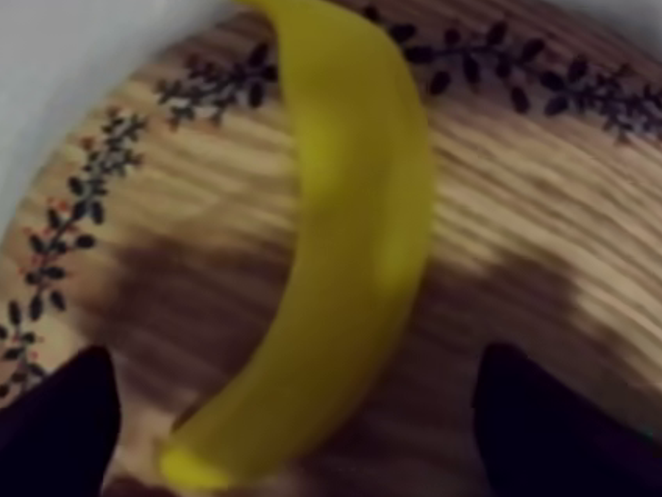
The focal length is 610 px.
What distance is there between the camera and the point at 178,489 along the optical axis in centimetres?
18.9

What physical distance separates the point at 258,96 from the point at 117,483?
5.44 inches

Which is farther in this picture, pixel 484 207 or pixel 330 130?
pixel 484 207

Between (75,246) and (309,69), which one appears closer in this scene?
(309,69)

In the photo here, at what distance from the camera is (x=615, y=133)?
0.492 feet

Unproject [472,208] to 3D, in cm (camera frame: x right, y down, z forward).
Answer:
(3.9, -1.1, 16.3)

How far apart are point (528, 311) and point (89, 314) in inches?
5.34

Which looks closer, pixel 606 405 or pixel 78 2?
pixel 606 405

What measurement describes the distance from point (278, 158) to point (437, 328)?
0.066 metres

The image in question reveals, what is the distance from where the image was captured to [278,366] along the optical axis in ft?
0.476

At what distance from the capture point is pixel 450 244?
166 mm

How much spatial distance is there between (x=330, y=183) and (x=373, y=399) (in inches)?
2.77

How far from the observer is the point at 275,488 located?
18.3 centimetres

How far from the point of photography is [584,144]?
153 mm

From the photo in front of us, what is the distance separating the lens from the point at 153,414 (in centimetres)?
18.8

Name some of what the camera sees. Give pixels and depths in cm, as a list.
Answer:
- banana [356, 224]: 13.7 cm
- wooden board [590, 163]: 15.3 cm

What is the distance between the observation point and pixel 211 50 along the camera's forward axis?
16.9 cm

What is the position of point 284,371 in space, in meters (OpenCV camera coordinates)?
(-0.011, 0.030, 0.144)
